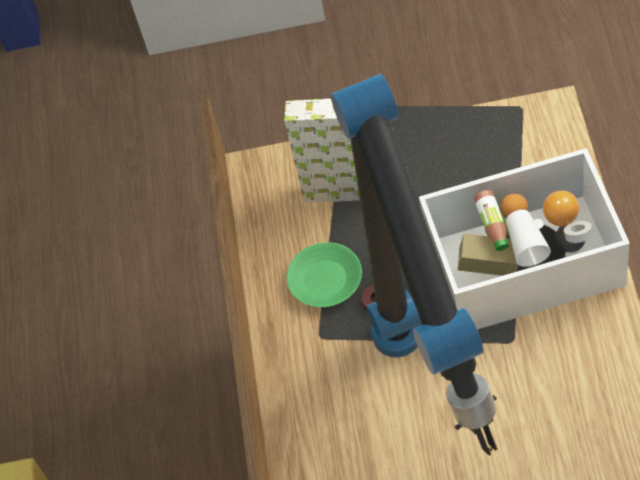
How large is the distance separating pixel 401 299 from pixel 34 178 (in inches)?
79.44

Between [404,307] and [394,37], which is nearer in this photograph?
[404,307]

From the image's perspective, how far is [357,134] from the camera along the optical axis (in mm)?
2610

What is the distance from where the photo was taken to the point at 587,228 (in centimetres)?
332.7

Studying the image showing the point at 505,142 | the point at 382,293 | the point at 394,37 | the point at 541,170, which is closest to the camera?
the point at 382,293

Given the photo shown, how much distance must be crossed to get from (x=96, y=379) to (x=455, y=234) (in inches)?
55.14

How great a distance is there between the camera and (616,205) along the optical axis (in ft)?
14.93

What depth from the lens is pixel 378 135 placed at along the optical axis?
2593 millimetres

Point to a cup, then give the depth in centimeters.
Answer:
[526, 239], 328.2 centimeters

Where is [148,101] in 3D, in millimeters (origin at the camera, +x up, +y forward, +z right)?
(444, 5001, -550)

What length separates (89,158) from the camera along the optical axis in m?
4.91

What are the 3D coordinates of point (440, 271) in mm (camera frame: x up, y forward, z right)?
(-52, 2579, 199)

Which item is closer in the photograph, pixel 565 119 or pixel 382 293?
pixel 382 293

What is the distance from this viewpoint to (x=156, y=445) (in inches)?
170.10

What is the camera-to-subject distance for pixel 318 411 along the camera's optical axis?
331.9 centimetres

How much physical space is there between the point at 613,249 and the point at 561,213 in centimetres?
14.6

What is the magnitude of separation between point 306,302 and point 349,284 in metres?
0.11

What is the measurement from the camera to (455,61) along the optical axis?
16.157 ft
